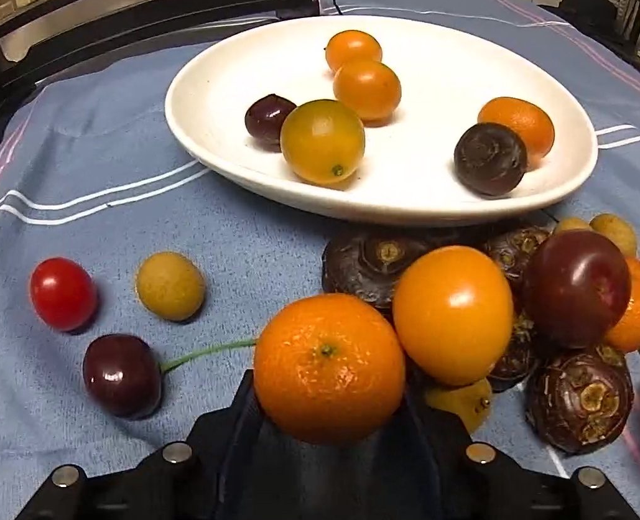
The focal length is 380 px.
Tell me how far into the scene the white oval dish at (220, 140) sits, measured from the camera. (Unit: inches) Around 7.7 inches.
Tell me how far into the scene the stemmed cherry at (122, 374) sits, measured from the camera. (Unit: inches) Around 4.1 inches.
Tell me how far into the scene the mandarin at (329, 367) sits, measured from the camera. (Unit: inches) Around 3.6 inches.
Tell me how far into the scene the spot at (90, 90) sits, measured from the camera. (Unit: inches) Around 11.0 inches.
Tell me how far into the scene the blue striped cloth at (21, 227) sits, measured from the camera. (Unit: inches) Around 6.5 inches.
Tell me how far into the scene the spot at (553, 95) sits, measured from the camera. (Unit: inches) Around 8.2 inches.
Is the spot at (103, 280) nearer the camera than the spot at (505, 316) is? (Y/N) N.
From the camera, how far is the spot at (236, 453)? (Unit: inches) Around 3.1 inches.
